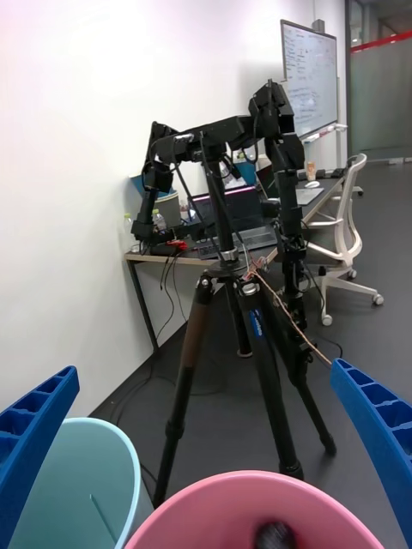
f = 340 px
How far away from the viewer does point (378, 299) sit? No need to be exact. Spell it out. seven feet
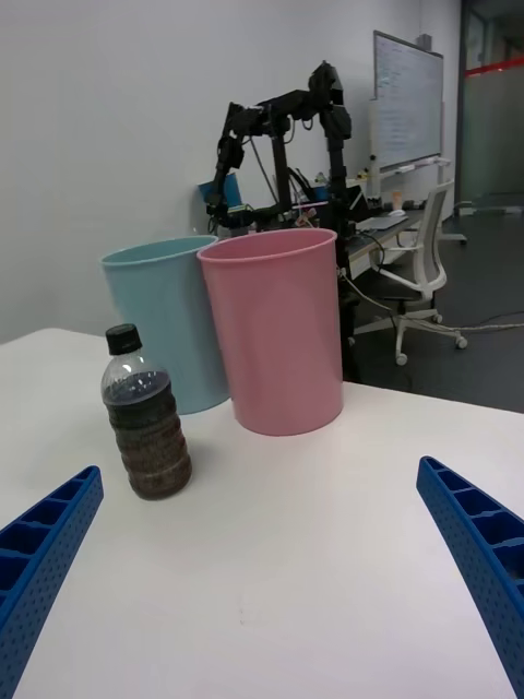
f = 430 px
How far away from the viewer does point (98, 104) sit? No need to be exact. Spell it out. five feet
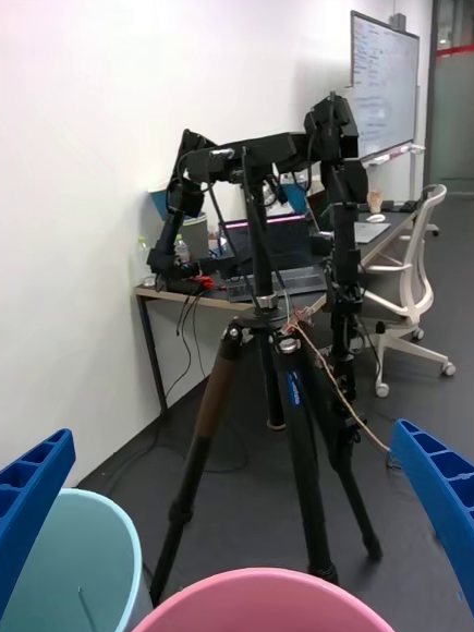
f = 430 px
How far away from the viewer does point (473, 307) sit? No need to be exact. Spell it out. nine feet
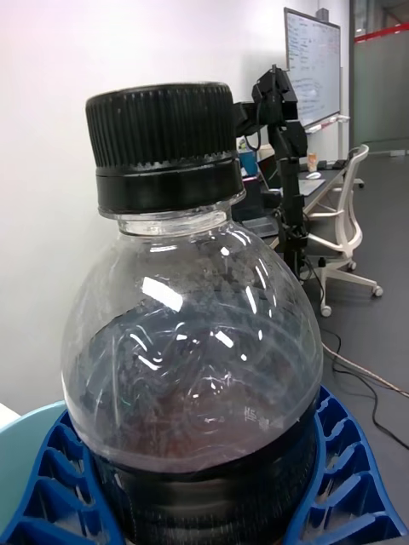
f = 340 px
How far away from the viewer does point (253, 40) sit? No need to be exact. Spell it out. nine feet
